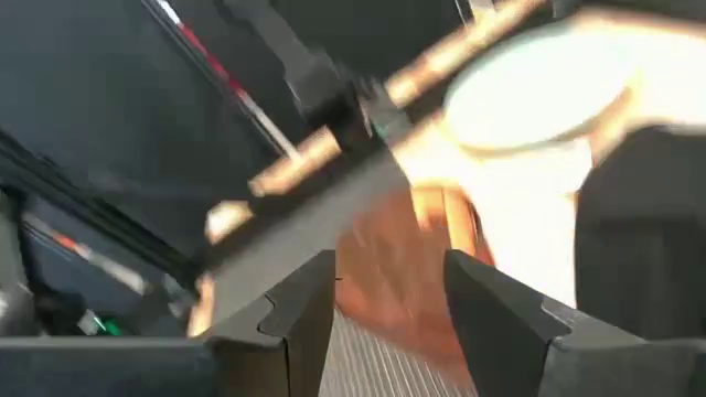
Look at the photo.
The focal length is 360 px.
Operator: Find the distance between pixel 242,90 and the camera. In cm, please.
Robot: Estimated at 114.4 centimetres.
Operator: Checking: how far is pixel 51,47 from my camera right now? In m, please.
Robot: It's 0.941 metres away.
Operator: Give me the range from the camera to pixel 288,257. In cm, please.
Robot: Looks like 52.5 centimetres.
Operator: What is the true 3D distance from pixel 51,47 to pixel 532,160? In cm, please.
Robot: I'd say 119.8 centimetres.
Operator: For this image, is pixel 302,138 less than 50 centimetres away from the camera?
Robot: no
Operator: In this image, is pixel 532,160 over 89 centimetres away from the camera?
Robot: no
